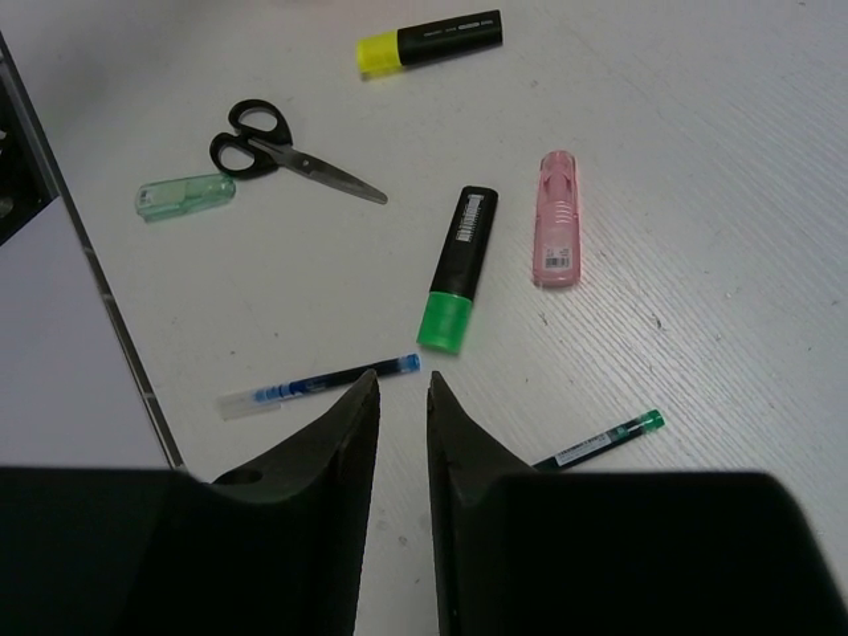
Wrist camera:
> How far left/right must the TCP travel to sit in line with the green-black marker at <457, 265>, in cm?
2.5 centimetres to the right
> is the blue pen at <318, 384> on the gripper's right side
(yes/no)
no
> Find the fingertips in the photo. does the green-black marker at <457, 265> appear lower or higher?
higher
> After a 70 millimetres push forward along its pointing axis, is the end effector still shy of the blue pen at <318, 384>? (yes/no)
yes
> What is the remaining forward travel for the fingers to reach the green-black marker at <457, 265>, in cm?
14.4 centimetres
